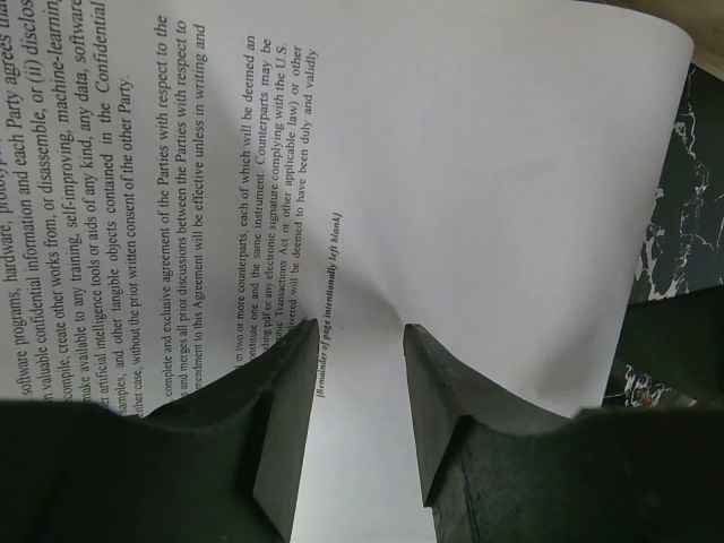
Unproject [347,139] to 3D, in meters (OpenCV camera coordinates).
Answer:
(-0.005, -0.039, 0.126)

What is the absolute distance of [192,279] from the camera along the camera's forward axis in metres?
0.121

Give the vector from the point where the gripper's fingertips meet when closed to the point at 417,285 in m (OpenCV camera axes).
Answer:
(0.021, -0.016, 0.008)

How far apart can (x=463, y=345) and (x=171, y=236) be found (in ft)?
0.377

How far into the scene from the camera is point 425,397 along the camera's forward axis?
103 mm

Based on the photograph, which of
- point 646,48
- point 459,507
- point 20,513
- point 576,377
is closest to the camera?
point 20,513

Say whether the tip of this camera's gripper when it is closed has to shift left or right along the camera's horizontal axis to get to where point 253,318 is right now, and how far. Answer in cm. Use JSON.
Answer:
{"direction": "left", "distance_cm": 3.1}

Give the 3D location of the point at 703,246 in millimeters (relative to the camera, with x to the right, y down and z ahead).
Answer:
(216, -19, 278)

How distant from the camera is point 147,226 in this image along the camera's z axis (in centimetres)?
11.2

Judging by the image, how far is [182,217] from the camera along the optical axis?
0.115 meters

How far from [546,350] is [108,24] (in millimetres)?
195

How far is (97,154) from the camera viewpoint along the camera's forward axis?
103mm

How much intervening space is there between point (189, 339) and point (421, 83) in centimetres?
10.1

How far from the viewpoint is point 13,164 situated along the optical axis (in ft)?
0.316

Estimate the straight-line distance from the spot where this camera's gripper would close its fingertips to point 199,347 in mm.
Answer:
51

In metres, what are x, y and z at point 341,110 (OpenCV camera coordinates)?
(-0.006, -0.046, 0.123)

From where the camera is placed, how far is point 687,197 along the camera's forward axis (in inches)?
9.77

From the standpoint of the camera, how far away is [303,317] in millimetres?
142

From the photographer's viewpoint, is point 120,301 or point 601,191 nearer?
point 120,301

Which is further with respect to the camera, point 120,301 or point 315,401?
point 315,401

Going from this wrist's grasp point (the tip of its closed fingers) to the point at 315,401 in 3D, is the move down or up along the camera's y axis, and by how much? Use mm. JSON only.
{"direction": "down", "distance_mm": 25}

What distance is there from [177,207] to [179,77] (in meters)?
0.031

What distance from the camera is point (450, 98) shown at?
0.136m

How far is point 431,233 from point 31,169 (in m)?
0.112

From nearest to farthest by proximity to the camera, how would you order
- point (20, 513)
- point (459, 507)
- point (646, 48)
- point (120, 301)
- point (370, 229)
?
point (20, 513) < point (459, 507) < point (120, 301) < point (370, 229) < point (646, 48)

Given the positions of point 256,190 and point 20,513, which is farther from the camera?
point 256,190
